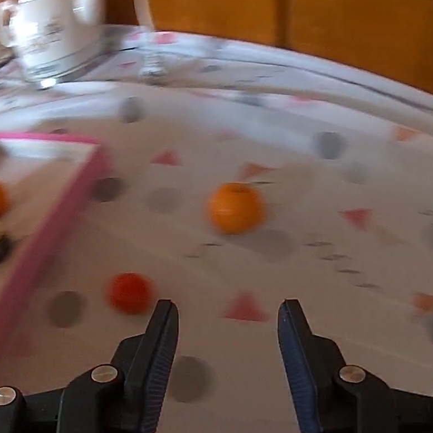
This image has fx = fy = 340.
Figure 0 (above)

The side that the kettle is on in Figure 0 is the left.
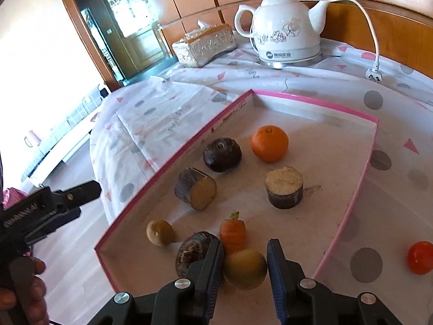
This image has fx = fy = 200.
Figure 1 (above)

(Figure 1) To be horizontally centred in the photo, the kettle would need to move left.
